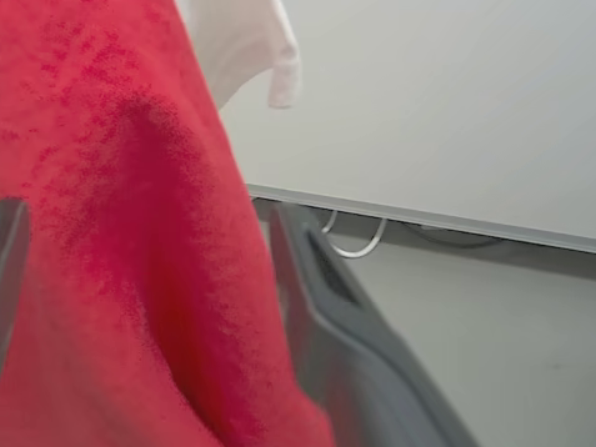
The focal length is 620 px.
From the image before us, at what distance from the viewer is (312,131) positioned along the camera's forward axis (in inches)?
28.90

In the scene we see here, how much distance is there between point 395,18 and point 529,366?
1.298 feet

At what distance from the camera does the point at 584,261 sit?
2.772 ft

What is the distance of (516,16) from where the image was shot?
607 millimetres

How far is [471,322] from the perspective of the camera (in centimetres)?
76.5

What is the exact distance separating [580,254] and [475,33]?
0.364 meters

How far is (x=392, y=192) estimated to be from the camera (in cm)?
77.0

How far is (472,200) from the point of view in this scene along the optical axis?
0.755 metres

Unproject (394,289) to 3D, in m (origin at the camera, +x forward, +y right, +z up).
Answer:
(0.794, 0.111, -0.080)

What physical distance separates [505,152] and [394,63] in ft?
0.509

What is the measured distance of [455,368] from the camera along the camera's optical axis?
71.2 cm

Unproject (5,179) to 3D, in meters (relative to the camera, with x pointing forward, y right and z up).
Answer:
(0.101, -0.052, 0.008)

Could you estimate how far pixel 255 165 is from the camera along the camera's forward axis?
78.1 centimetres

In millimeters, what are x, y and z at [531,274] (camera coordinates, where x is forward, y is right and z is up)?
(823, 275, -60)

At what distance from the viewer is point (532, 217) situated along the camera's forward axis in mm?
751
